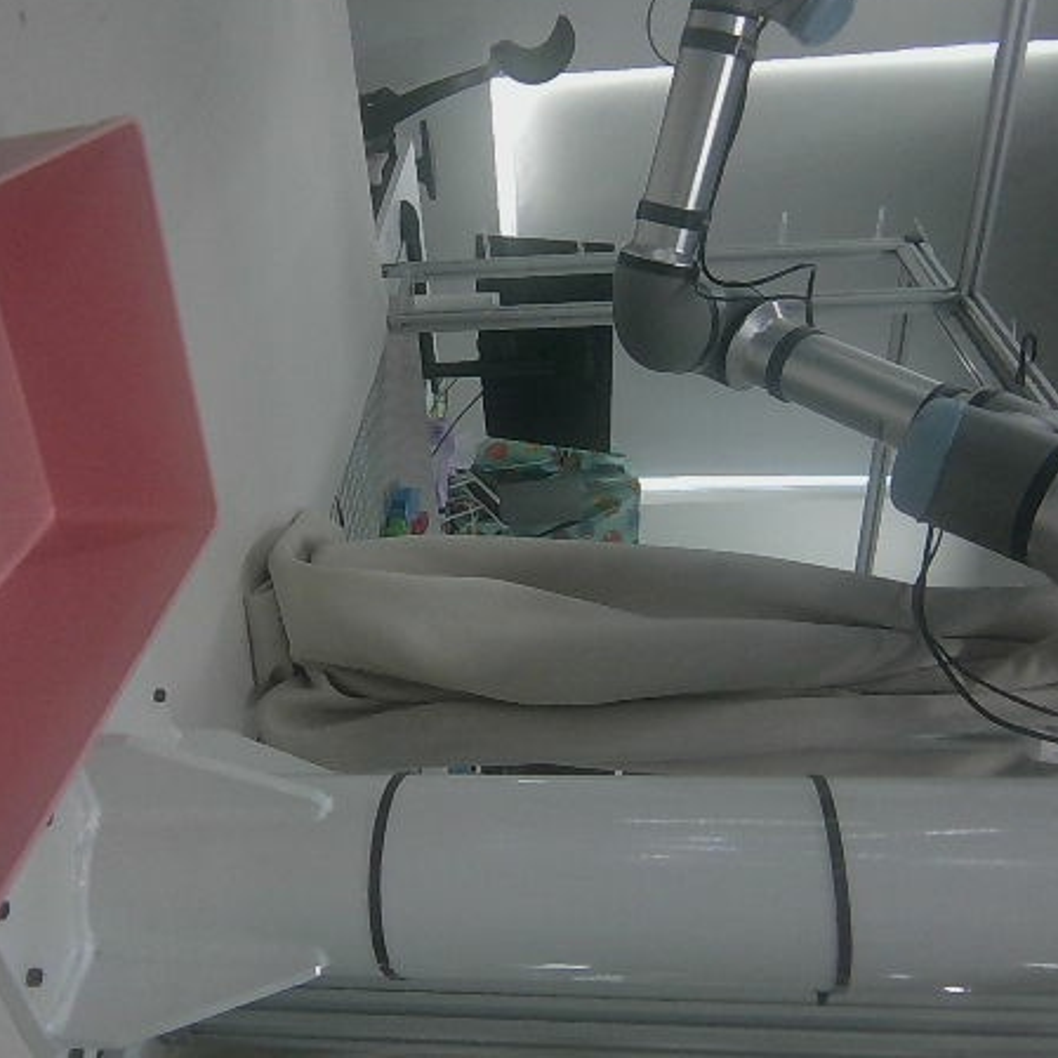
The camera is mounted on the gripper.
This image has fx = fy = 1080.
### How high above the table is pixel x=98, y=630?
roughly 73 millimetres

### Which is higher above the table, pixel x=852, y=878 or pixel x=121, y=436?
pixel x=852, y=878

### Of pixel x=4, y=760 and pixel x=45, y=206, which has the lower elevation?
pixel x=45, y=206

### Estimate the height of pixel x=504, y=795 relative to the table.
roughly 266 millimetres

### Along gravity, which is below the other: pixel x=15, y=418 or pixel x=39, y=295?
pixel x=15, y=418

